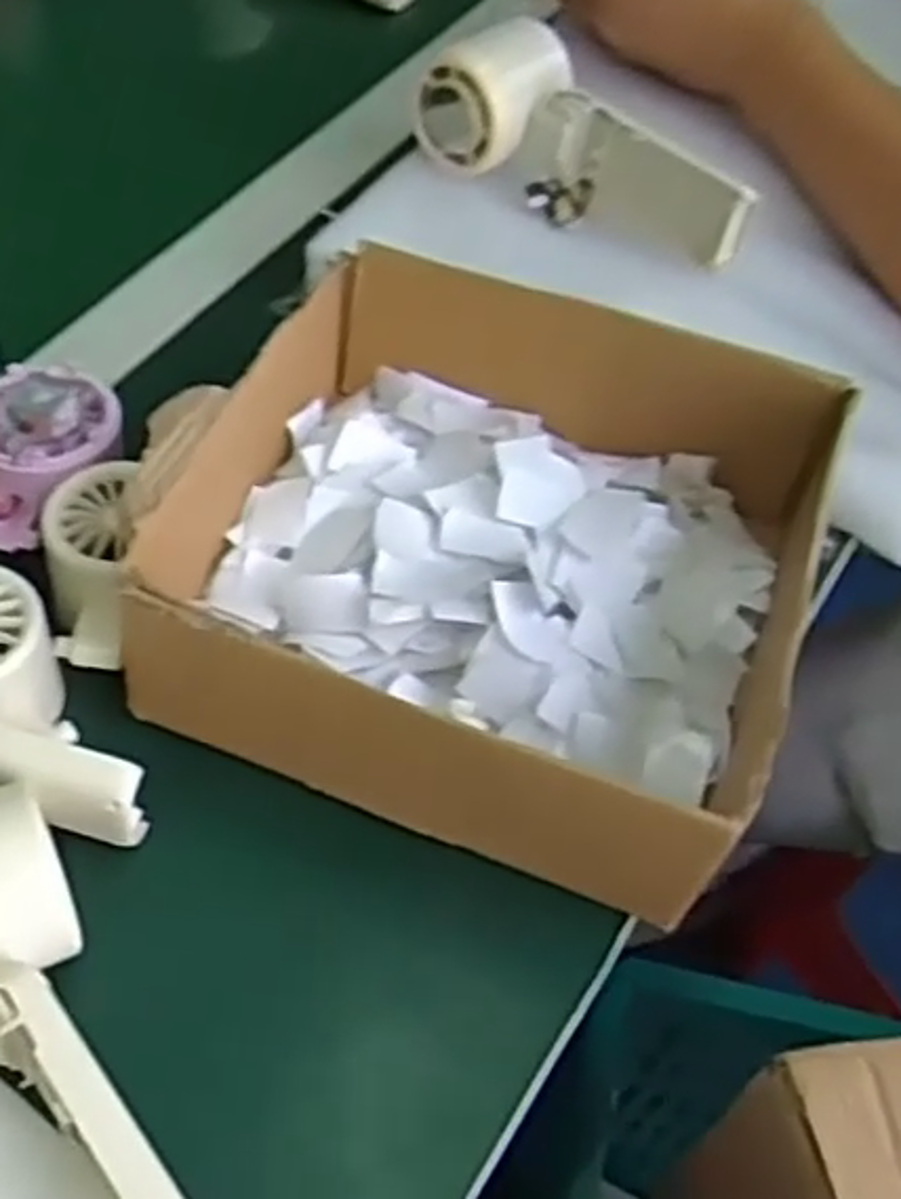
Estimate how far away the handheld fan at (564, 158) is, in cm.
56.4
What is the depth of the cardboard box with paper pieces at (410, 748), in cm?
45.2
